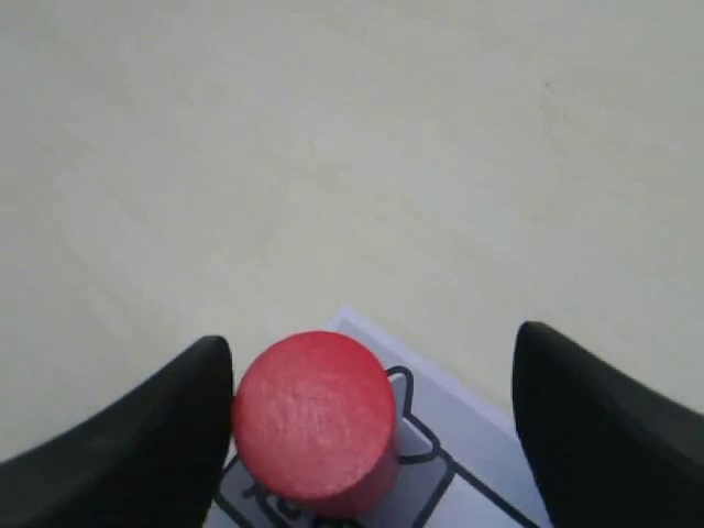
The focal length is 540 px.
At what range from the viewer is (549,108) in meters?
0.217

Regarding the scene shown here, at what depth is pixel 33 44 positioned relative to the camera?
0.266 metres

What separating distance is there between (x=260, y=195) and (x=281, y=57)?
0.076 meters

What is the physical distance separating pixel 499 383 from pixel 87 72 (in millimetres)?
223

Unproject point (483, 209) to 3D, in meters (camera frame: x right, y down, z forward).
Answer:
(0.048, -0.012, 0.196)

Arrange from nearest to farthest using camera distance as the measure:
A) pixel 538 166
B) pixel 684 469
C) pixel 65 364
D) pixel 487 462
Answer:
1. pixel 684 469
2. pixel 487 462
3. pixel 65 364
4. pixel 538 166

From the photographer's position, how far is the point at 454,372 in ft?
0.547

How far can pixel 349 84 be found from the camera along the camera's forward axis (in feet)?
0.766

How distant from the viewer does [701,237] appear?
0.183 metres

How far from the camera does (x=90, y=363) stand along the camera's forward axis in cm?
17.9

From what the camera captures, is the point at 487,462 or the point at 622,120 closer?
the point at 487,462

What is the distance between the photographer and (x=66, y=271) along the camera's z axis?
0.648ft

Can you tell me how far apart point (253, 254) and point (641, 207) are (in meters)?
0.137

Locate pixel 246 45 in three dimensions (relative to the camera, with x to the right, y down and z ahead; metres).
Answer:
(-0.048, -0.091, 0.251)

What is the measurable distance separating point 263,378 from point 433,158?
12.4 cm

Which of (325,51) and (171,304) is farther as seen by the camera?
(325,51)

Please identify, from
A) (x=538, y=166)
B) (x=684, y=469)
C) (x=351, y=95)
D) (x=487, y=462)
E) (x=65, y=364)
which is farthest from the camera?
(x=351, y=95)

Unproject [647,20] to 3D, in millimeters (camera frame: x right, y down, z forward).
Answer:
(129, -97, 238)

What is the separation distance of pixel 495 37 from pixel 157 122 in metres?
0.151

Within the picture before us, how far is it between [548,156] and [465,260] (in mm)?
55

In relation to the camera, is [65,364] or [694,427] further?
[65,364]

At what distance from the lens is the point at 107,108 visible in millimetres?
238

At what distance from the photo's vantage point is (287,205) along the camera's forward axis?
204 mm
